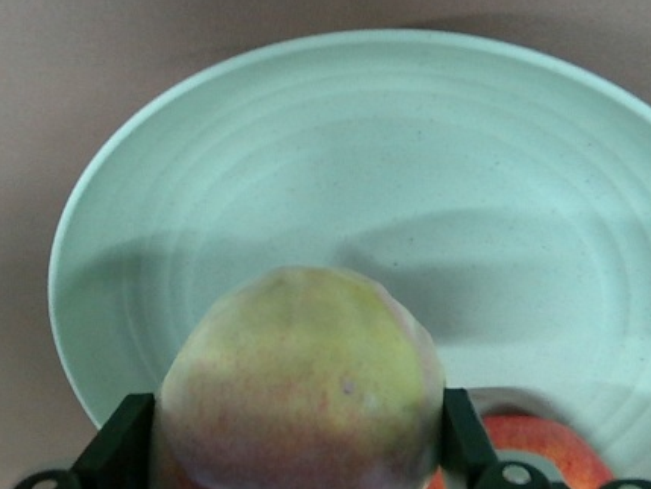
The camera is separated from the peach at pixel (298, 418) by 0.13 metres.
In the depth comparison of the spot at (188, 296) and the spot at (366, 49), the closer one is the spot at (366, 49).
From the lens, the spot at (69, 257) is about 0.19 metres away.
